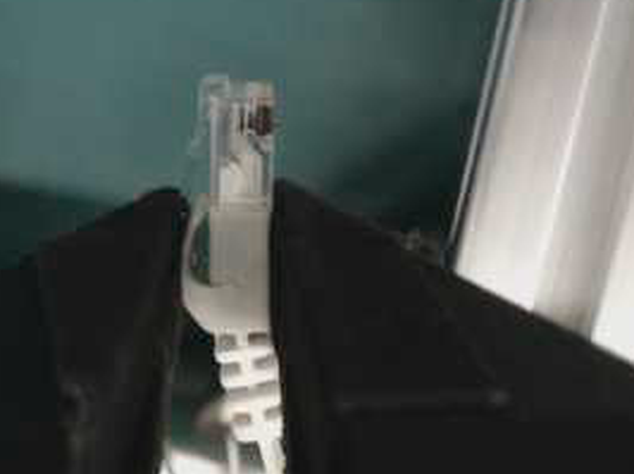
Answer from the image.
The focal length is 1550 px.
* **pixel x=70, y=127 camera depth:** 0.231 m.
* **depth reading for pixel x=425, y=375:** 0.105 m.
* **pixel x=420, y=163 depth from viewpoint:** 0.228 m.
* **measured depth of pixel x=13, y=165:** 0.234 m.
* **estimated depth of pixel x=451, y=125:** 0.226 m.
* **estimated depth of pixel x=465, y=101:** 0.225 m.
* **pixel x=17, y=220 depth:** 0.236 m.
